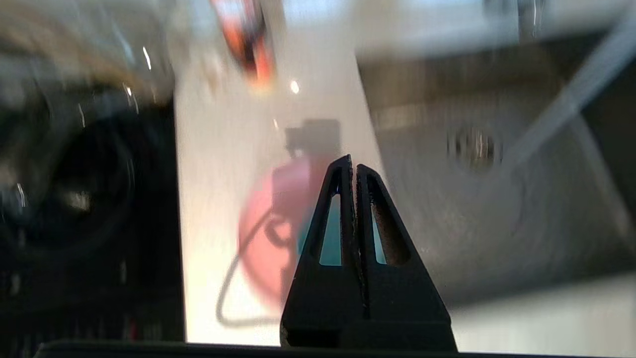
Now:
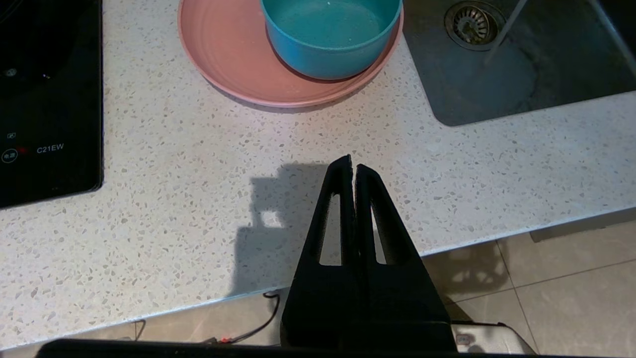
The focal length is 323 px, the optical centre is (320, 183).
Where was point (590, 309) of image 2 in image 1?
out of view
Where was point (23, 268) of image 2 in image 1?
out of view
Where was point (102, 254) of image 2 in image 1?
out of view
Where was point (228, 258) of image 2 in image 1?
out of view
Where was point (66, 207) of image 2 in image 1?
out of view
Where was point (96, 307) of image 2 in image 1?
out of view
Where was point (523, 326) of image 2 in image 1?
out of view
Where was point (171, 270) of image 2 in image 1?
out of view
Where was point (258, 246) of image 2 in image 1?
out of view
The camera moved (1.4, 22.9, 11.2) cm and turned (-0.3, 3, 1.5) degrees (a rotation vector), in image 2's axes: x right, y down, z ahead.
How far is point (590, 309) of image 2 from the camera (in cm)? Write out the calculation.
Match in image 1: out of view, so can't triangulate
Estimated depth ≈ 100.4 cm
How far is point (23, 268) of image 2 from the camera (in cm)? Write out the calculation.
Match in image 1: out of view, so can't triangulate
Estimated depth ≈ 24.6 cm
